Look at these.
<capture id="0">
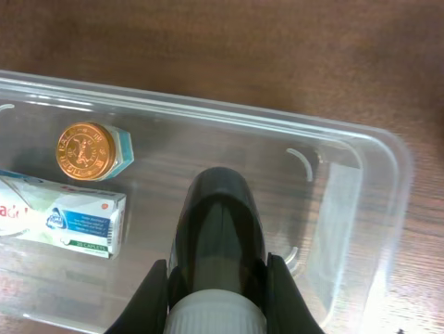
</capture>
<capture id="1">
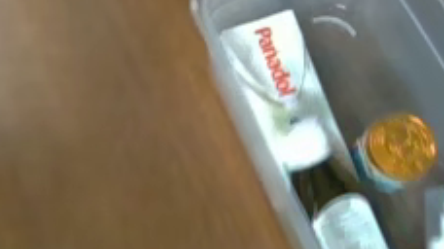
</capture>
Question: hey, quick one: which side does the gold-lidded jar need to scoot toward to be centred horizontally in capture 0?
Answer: Right.

